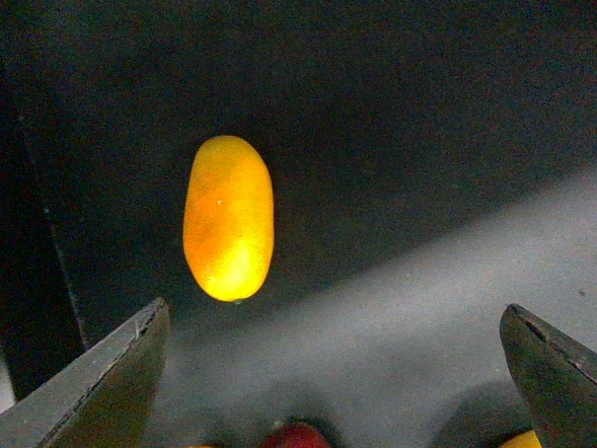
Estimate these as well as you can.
What's the depth to the spot at pixel (x=203, y=373)?
Answer:
around 0.293 m
Length of the straight line joining the spot at pixel (x=153, y=353) and the spot at pixel (x=146, y=323)?
Answer:
around 0.008 m
Determine the distance from the spot at pixel (x=203, y=373) to the spot at pixel (x=120, y=199).
Answer:
around 0.155 m
The spot at pixel (x=153, y=353) — depth?
Answer:
around 0.089 m
what is distance of the spot at pixel (x=18, y=420) to the camera
Answer:
around 0.062 m
Please tell me whether the spot at pixel (x=120, y=199) or the spot at pixel (x=146, y=323) is farther from the camera.
Answer:
the spot at pixel (x=120, y=199)
